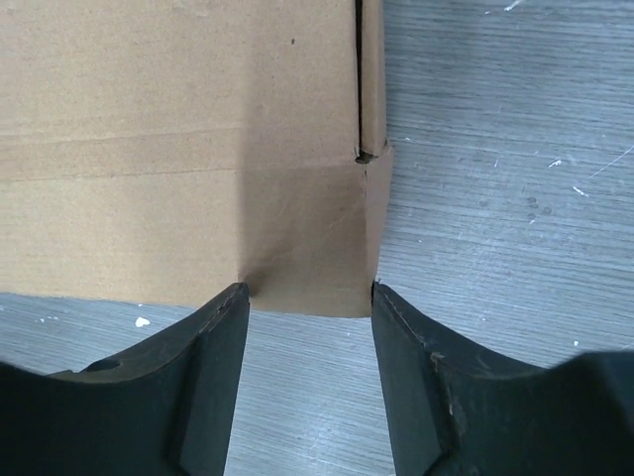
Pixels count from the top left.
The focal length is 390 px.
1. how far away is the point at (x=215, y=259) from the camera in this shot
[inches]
Close to 6.1 in.
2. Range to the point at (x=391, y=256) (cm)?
I'd estimate 20.9 cm.
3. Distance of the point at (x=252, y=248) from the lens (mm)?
The point at (x=252, y=248) sits about 150 mm away.
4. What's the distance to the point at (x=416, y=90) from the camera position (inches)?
Roughly 7.2 in from the viewpoint.
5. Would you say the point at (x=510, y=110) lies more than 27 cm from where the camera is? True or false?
False
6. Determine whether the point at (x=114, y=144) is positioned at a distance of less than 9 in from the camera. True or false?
True
